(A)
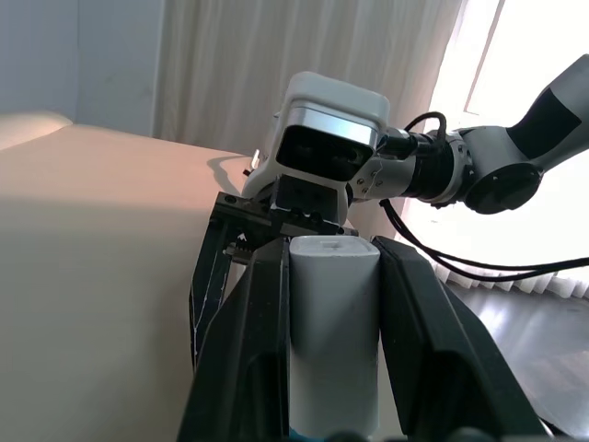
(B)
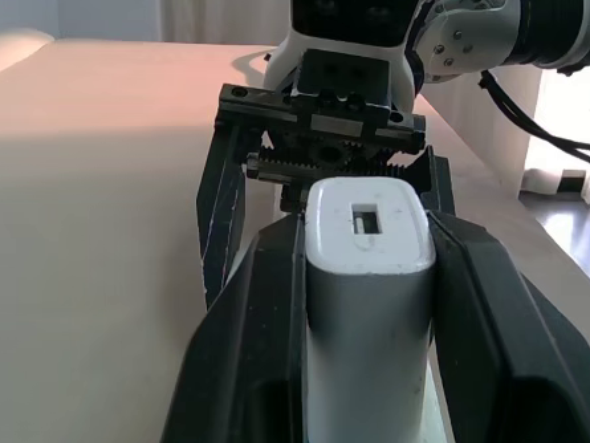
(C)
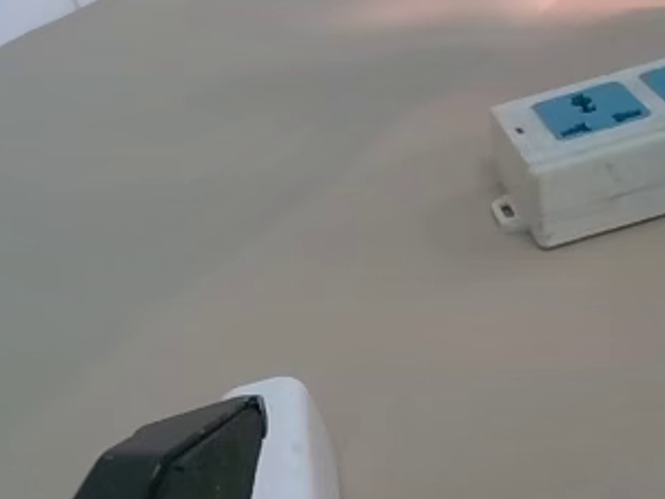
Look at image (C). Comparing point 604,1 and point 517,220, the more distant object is point 604,1.
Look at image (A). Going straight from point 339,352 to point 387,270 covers 2.4 cm.
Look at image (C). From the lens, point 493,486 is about 22.8 cm away.
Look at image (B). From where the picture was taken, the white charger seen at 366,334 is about 9.0 cm away.
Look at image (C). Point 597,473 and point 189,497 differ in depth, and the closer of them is point 189,497.
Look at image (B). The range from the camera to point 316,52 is 18.7 cm.
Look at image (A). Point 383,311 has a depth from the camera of 8.6 cm.
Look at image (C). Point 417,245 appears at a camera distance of 34.1 cm.
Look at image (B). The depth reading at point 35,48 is 59.6 cm.
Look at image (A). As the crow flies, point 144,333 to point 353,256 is 15.5 cm.
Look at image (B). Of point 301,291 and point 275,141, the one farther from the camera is point 275,141.
